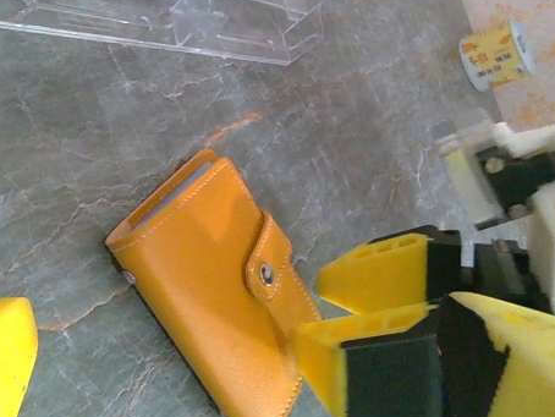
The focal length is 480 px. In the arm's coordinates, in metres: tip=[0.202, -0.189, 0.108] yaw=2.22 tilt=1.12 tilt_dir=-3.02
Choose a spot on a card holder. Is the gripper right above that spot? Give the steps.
Card holder: pixel (204, 256)
Going straight down, the gripper lands at: (20, 338)
Offset right in the image ≈ 0.063 m
Offset up in the image ≈ 0.033 m
Image right, in the arm's axes = (cos(yaw), sin(yaw)) = (cos(2.22), sin(2.22)) = (-0.605, 0.797)
Image up, in the arm's axes = (-sin(yaw), cos(yaw)) = (-0.797, -0.605)
Move = offset right * image right + offset up * image up = 0.063 * (-0.605, 0.797) + 0.033 * (-0.797, -0.605) = (-0.064, 0.030) m
Target = tip + move = (0.202, -0.189) + (-0.064, 0.030) = (0.138, -0.159) m
Length of the move = sqrt((-0.064)^2 + 0.030^2) = 0.071 m
Lined up (within 0.02 m)? 0.071 >= 0.02, so no
